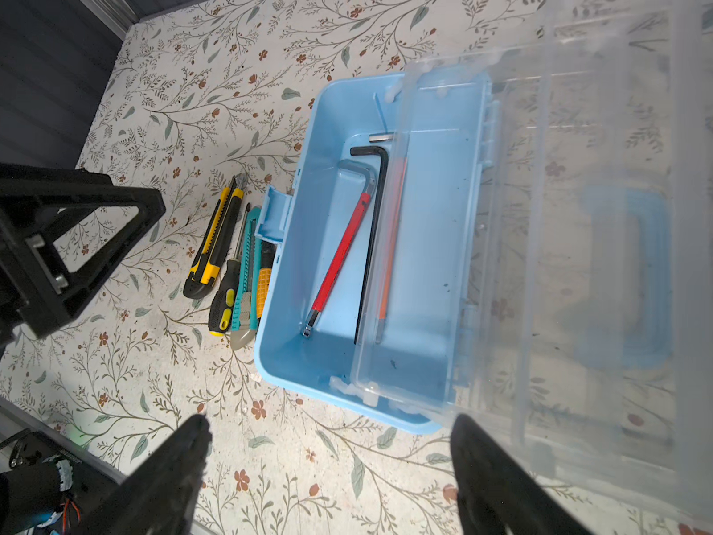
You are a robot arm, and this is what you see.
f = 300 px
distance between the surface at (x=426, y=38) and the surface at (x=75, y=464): 65.3 centimetres
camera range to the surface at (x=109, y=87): 55.6 centimetres
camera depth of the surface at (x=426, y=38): 35.4 centimetres
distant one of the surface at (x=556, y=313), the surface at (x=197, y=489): the surface at (x=556, y=313)
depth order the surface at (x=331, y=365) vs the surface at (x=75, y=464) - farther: the surface at (x=75, y=464)
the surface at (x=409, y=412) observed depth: 20.2 centimetres
